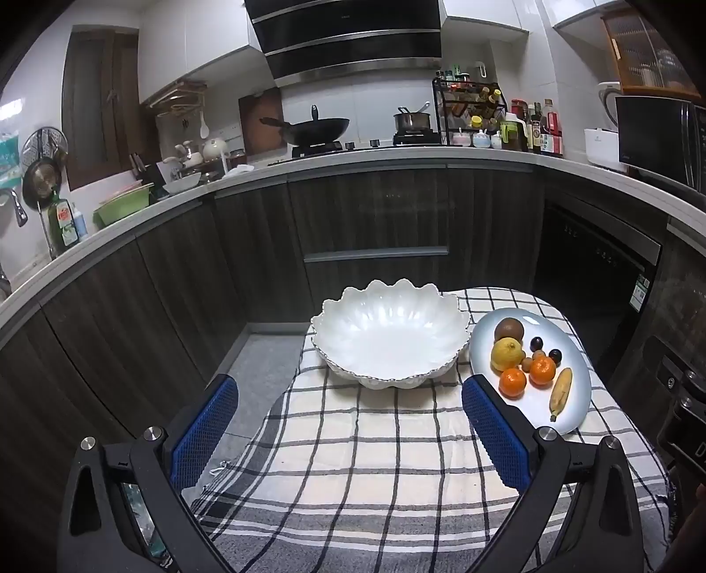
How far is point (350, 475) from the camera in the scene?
0.302m

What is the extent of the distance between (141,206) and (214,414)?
1.351 m

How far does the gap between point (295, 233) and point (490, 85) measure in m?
1.204

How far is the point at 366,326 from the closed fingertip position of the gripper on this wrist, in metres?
0.440

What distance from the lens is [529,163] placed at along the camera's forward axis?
2.541 feet

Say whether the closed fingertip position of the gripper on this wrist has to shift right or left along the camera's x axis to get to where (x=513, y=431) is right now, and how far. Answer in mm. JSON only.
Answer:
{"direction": "right", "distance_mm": 53}

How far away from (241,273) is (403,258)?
74.4 centimetres

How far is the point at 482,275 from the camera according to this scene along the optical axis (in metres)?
1.059

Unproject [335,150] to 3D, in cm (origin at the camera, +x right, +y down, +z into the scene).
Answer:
(-6.6, -66.7, 108.3)

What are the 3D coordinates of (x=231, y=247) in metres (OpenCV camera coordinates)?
(-0.540, -0.238, 1.139)

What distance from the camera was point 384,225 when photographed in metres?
1.014

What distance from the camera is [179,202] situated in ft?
2.731

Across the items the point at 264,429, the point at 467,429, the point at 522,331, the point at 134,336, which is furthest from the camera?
the point at 134,336

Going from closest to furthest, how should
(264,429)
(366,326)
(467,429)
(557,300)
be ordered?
(467,429) < (264,429) < (366,326) < (557,300)

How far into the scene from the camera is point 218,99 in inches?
47.58

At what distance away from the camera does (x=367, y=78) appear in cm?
112.1

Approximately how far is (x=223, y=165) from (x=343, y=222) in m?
0.870

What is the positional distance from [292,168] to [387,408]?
883mm

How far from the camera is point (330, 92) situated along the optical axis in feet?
3.903

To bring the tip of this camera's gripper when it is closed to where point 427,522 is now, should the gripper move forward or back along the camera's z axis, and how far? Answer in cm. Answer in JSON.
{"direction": "forward", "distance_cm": 9.7}

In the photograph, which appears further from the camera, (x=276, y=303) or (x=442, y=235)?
(x=276, y=303)

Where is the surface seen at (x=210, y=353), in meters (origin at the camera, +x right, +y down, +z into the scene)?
(-0.606, 0.237, 1.052)

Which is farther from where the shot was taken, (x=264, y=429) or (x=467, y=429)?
(x=264, y=429)

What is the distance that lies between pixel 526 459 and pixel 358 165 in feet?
3.264

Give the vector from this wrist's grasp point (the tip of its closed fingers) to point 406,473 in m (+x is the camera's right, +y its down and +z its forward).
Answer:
(0.073, 0.191, 0.164)

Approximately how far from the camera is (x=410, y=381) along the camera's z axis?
1.198 ft

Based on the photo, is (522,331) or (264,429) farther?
(522,331)
